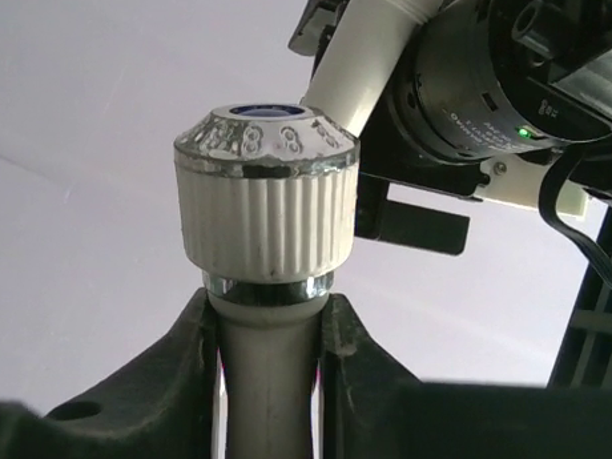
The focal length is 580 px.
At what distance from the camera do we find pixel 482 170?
26.9 centimetres

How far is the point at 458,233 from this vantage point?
29.4 cm

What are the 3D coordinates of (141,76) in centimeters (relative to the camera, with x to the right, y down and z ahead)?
(-20.3, -18.9, 71.1)

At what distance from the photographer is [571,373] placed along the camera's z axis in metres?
2.334

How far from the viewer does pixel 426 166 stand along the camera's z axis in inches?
10.16

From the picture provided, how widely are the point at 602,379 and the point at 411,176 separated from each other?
2295 mm

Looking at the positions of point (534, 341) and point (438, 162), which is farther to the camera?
point (534, 341)

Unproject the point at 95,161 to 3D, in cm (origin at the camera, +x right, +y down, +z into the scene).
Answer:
(-25.5, -8.2, 69.4)

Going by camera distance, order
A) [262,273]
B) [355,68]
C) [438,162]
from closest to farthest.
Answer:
1. [262,273]
2. [355,68]
3. [438,162]

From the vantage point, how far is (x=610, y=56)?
0.394 ft

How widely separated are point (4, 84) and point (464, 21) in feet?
2.099

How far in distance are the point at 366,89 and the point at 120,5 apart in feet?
1.953

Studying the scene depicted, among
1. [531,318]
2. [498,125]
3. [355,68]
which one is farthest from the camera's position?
[531,318]

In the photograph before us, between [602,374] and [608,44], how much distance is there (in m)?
2.416

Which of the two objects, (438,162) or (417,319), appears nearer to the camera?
(438,162)

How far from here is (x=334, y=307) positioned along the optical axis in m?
0.124

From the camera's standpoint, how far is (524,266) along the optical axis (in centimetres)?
85.2

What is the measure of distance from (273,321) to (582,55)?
0.292ft

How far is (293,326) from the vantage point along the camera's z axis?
0.118 m

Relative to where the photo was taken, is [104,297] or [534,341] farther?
[534,341]

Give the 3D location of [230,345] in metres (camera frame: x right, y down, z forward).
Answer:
(-0.016, 0.024, 0.120)

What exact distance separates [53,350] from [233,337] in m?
0.639

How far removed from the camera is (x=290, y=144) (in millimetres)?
105
